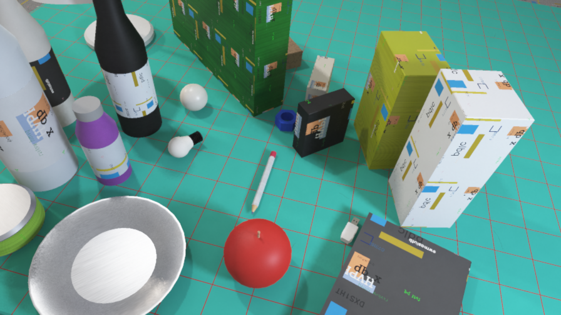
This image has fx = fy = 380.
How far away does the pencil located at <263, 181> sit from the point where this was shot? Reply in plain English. About 51.2 cm.
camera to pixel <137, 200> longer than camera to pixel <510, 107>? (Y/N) Y
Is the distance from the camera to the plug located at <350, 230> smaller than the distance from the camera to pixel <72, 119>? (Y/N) Y
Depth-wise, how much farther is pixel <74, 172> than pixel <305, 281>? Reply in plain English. It's 7.5 cm deeper.
